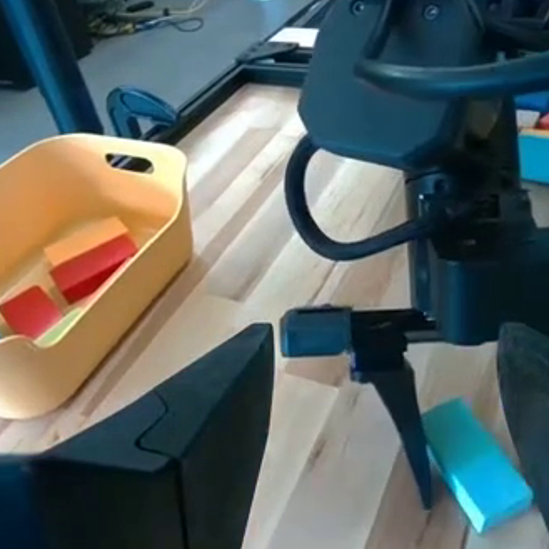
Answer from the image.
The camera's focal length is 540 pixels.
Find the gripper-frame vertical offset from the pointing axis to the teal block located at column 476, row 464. 5.0 in down
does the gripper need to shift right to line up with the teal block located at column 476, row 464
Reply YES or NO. YES
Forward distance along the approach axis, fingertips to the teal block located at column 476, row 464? 4.5 in
